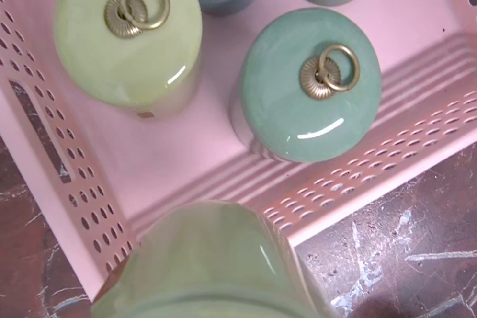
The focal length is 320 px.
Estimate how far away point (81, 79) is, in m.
0.172
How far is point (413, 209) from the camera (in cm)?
27.4
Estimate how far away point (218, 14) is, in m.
0.255
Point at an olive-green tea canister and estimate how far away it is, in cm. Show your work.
Position in the image: (129, 8)
Edge pixels: (55, 23), (200, 38)
Size in the image = sqrt((200 - 55)^2 + (38 - 23)^2) = 146 px
Real size: about 7.7 cm
Distance from the camera = focal length * real size / size in the image = 320 * 7.7 / 146 = 16.9 cm
